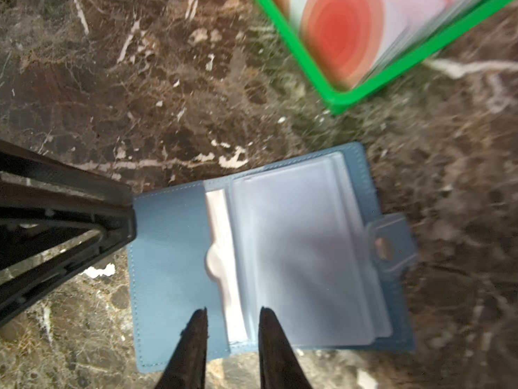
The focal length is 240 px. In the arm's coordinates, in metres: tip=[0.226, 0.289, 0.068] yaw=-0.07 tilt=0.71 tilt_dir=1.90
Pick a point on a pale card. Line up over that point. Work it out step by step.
Pale card: pixel (304, 249)
Spot straight below the gripper: (259, 289)
Gap right in the picture: about 0.027 m
Gap up in the picture: about 0.024 m
Picture right, in the arm's axes = (cos(yaw), sin(yaw)) = (cos(-0.07), sin(-0.07)) = (0.998, -0.070)
Picture up, in the arm's axes = (-sin(yaw), cos(yaw)) = (0.070, 0.998)
Move = gap right * picture right + gap up * picture up = 0.027 * (0.998, -0.070) + 0.024 * (0.070, 0.998) = (0.029, 0.022) m
Goal = tip + move = (0.226, 0.289) + (0.029, 0.022) = (0.255, 0.311) m
Distance to move = sqrt(0.029^2 + 0.022^2) = 0.036 m
Already lined up (within 0.02 m)? 0.036 >= 0.02, so no
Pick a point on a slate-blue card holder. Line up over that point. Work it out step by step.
Slate-blue card holder: pixel (279, 246)
Spot straight below the gripper: (259, 289)
Gap right in the picture: about 0.013 m
Gap up in the picture: about 0.025 m
Picture right, in the arm's axes = (cos(yaw), sin(yaw)) = (cos(-0.07), sin(-0.07)) = (0.998, -0.070)
Picture up, in the arm's axes = (-sin(yaw), cos(yaw)) = (0.070, 0.998)
Move = gap right * picture right + gap up * picture up = 0.013 * (0.998, -0.070) + 0.025 * (0.070, 0.998) = (0.015, 0.024) m
Goal = tip + move = (0.226, 0.289) + (0.015, 0.024) = (0.241, 0.313) m
Distance to move = sqrt(0.015^2 + 0.024^2) = 0.028 m
Already lined up (within 0.02 m)? 0.028 >= 0.02, so no
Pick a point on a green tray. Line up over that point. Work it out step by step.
Green tray: pixel (362, 92)
Spot straight below the gripper: (259, 289)
Gap right in the picture: about 0.058 m
Gap up in the picture: about 0.092 m
Picture right, in the arm's axes = (cos(yaw), sin(yaw)) = (cos(-0.07), sin(-0.07)) = (0.998, -0.070)
Picture up, in the arm's axes = (-sin(yaw), cos(yaw)) = (0.070, 0.998)
Move = gap right * picture right + gap up * picture up = 0.058 * (0.998, -0.070) + 0.092 * (0.070, 0.998) = (0.064, 0.088) m
Goal = tip + move = (0.226, 0.289) + (0.064, 0.088) = (0.290, 0.377) m
Distance to move = sqrt(0.064^2 + 0.088^2) = 0.109 m
Already lined up (within 0.02 m)? 0.109 >= 0.02, so no
